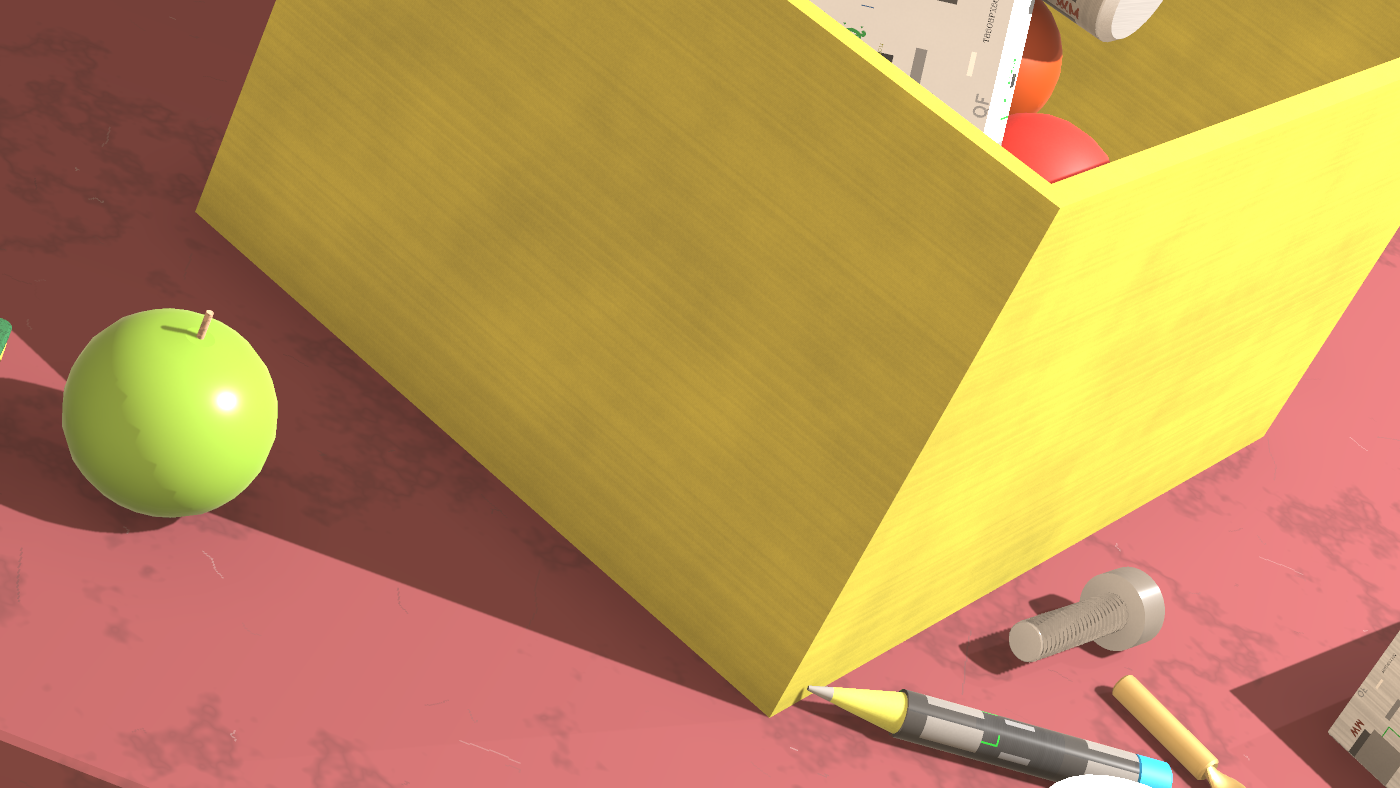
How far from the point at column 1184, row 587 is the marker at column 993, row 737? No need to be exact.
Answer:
About 8 inches
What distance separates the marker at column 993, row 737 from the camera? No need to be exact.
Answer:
About 41 inches
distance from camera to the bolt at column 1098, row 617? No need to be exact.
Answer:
About 44 inches
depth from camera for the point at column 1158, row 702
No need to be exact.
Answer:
About 43 inches
